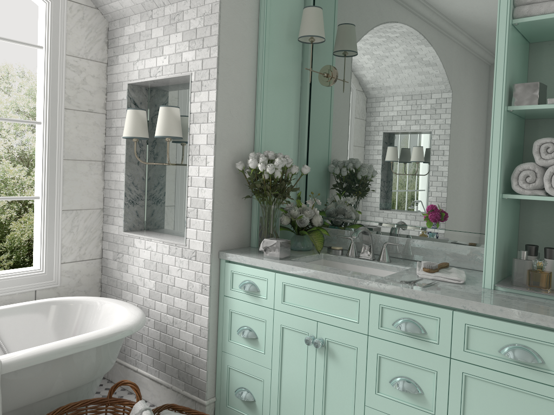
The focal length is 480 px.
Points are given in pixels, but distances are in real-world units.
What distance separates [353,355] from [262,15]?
7.11 feet

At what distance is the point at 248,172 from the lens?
2954 millimetres

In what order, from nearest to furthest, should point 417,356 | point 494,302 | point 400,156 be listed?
point 494,302, point 417,356, point 400,156

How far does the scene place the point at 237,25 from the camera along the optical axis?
3030mm

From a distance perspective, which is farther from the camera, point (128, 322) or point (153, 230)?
point (153, 230)

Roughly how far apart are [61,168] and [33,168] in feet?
18.1

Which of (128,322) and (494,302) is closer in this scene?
(494,302)

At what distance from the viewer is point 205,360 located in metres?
2.99

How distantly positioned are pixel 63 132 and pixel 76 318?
130 centimetres

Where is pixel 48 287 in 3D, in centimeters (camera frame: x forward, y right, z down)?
(340, -162, 71)

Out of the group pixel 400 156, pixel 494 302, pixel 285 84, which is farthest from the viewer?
pixel 285 84

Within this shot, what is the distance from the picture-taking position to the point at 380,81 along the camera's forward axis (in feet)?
10.2

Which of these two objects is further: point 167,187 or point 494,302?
point 167,187

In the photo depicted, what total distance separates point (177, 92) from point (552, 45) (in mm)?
2340

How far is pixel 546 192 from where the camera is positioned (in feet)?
7.28

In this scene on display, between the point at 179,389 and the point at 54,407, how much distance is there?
2.79 ft

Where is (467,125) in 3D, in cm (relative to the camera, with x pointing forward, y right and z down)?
(276, 109, -36)

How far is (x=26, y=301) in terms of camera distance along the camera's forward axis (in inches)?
129

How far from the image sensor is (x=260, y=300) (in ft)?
9.18

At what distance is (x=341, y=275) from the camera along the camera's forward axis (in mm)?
2447

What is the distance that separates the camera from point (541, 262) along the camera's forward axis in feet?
21.0

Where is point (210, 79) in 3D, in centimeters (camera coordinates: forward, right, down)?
(295, -41, -67)

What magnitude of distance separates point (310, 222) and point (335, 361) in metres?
1.00
